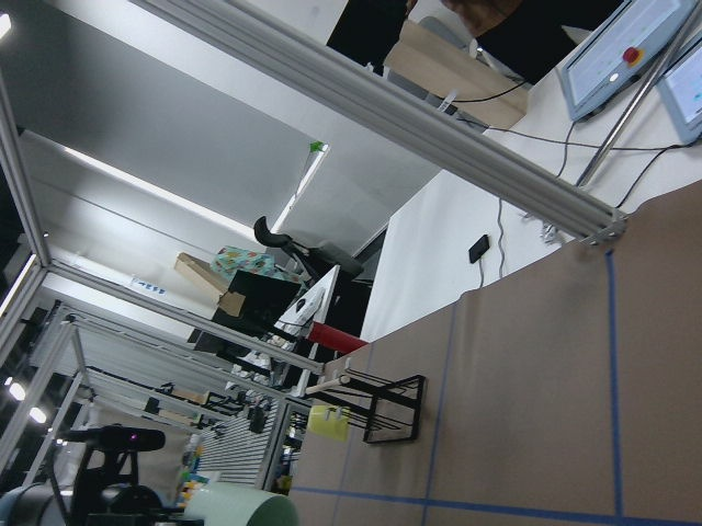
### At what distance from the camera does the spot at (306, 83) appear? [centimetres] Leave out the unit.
60.4

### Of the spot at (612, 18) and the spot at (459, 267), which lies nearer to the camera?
spot at (612, 18)

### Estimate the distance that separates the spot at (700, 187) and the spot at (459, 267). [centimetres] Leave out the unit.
75.3

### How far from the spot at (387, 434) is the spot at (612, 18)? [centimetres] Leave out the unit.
104.1

